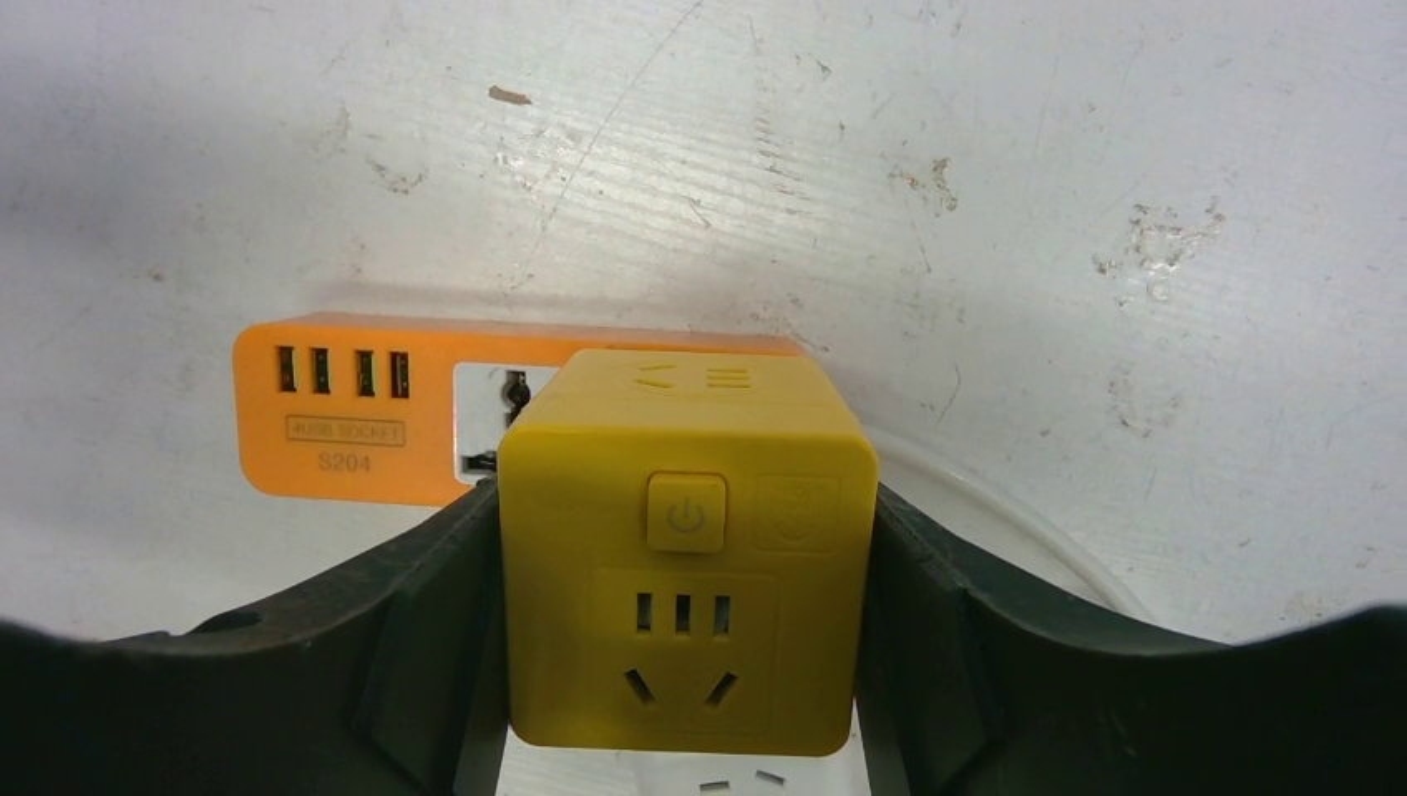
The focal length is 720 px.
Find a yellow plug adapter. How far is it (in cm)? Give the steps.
Pixel: (691, 471)
Endpoints: (503, 545), (866, 558)
Size in the image = sqrt((866 - 503)^2 + (558 - 545)^2) = 363 px
Physical size ≈ 5.6 cm
Depth = focal length * physical size / size in the image = 720 * 5.6 / 363 = 11.1 cm
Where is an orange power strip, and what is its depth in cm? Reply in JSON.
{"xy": [354, 397], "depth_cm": 19.3}
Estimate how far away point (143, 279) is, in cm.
22.1
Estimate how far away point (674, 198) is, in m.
0.21
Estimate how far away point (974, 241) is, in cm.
20.9
